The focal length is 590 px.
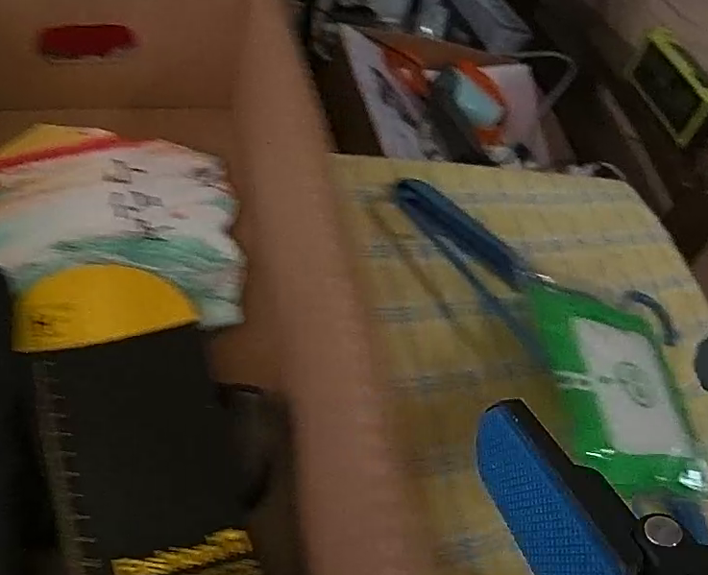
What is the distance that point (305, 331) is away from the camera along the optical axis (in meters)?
0.234

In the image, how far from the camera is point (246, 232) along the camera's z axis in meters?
0.336

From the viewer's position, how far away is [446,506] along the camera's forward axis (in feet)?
0.921

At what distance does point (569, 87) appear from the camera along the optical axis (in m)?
0.866

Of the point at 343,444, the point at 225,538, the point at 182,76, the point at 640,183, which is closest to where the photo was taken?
the point at 343,444

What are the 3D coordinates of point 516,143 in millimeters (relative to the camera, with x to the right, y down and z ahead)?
(249, -207, 848)

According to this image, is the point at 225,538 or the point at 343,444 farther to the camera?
the point at 225,538

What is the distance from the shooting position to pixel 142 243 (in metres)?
0.308

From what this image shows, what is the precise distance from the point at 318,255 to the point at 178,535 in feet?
0.392

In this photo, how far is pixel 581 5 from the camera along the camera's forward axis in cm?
91.7

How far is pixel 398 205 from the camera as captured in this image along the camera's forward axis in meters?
0.380

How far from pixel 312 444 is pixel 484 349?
0.159 m

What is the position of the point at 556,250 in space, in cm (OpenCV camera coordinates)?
(15.2, -2.5, 42.4)

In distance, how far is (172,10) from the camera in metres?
0.330

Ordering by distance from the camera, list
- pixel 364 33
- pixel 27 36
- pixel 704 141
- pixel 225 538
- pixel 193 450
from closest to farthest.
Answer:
pixel 225 538 → pixel 193 450 → pixel 27 36 → pixel 704 141 → pixel 364 33

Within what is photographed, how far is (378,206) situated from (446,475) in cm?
18.5

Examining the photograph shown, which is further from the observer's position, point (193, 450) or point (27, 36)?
point (27, 36)

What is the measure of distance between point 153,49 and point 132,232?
133 mm

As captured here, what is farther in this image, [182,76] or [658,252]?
[658,252]

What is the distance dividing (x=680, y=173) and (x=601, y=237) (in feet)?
0.931

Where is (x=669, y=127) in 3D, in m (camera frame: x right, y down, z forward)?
(0.412, -0.187, 0.662)

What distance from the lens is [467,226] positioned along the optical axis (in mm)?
386

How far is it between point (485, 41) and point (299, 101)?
851mm
